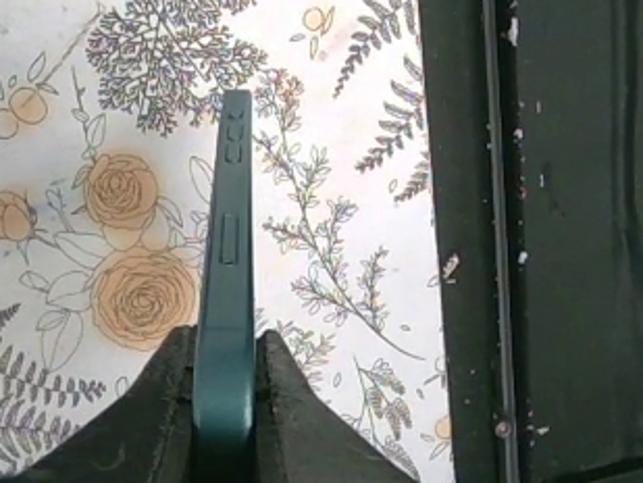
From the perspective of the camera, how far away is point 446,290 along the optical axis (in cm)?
32.7

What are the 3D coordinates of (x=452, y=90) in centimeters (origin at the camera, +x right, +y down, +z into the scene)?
(4.8, -5.6, 30.7)

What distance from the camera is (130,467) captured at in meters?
0.08

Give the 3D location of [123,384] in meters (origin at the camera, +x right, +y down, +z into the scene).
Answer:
(-0.075, 0.054, 0.300)

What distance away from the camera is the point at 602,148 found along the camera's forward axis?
1.072 ft

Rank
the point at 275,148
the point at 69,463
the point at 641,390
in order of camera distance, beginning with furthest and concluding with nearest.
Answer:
1. the point at 641,390
2. the point at 275,148
3. the point at 69,463

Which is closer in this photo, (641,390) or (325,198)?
(325,198)

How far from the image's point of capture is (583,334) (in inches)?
13.66

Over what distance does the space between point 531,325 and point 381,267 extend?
71mm

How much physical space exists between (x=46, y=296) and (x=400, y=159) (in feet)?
0.46

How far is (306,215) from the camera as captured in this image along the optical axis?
11.89 inches

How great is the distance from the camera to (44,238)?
278 mm

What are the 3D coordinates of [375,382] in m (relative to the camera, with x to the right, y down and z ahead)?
(0.021, 0.056, 0.329)

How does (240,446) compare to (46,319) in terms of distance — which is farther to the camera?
(46,319)

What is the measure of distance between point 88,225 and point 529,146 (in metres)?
0.17

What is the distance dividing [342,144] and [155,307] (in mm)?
91

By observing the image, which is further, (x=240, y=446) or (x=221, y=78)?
(x=221, y=78)

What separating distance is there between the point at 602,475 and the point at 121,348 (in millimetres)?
218

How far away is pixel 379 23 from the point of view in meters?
0.29

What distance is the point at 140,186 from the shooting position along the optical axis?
282 millimetres

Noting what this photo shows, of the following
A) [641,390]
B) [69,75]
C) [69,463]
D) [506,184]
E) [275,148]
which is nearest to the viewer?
[69,463]

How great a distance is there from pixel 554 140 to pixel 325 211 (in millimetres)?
93

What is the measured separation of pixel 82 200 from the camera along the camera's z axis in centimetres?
27.8
